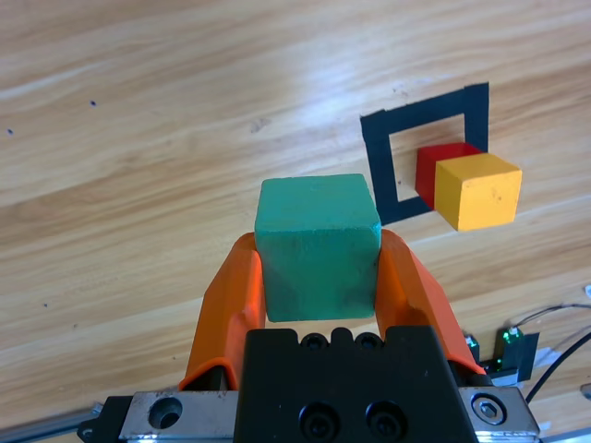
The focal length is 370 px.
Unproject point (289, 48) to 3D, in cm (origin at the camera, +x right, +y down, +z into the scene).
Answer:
(-0.4, -12.5, 25.7)

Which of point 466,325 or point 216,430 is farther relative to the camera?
point 466,325

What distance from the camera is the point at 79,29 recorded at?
0.240 metres

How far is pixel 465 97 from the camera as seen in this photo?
0.283 metres

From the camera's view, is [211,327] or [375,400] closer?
[375,400]

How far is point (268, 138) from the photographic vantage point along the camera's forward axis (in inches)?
11.30

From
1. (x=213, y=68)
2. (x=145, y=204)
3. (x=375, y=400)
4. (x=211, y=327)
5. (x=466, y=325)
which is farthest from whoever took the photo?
(x=466, y=325)

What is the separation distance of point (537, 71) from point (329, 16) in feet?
0.554

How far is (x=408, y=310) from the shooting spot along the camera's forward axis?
103 millimetres

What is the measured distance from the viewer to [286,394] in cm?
6.9

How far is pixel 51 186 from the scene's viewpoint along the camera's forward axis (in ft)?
0.953

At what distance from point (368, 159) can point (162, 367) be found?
12.37 inches

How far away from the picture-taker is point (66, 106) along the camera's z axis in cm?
26.3

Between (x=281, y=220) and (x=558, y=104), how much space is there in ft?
0.951

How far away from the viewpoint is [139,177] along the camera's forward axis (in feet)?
0.962

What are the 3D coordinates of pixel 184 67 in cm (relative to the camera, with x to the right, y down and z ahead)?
(-7.9, -11.2, 25.7)

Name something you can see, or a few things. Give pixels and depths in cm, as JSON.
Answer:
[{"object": "green cube", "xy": [318, 243], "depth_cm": 12.5}, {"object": "yellow cube", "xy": [477, 189], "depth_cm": 23.4}, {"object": "black tape square", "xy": [380, 156], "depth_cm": 30.2}, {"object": "red cube", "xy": [426, 173], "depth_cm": 28.9}]

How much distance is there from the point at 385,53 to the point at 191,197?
18.8 cm
